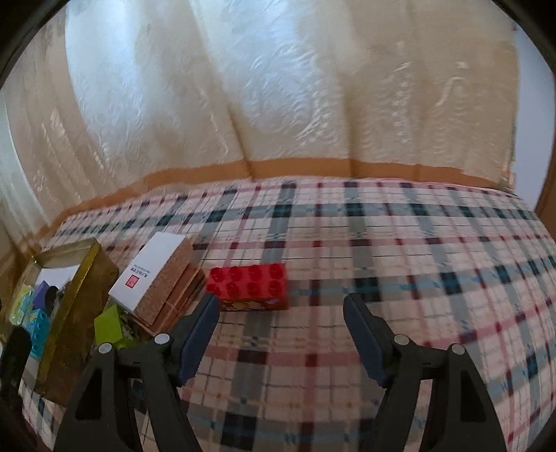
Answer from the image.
Input: Estimate depth: the white box at (149, 271). Reply in plain English.
Output: It's 141 millimeters away.
Input: Find the real distance, not the image one, between the point at (203, 63) and the white box at (149, 271). Reply in plain English.
Output: Around 244 millimeters.
Input: Length of the straight line joining the point at (246, 268) and the point at (344, 145)? Reply in plain English.
Output: They're about 207 millimeters apart.
Input: Which is at a greater distance from the camera, the point at (226, 374) or the point at (254, 112)? Reply in plain English.
Output: It's the point at (254, 112).
Input: Along the viewing direction, how far away is the point at (344, 145)? Reply in plain English.
Output: 257 millimeters or so.
Input: Where along the depth axis is the point at (203, 63), counting from the camera? Reply in plain English.
Output: It's about 183 millimeters away.
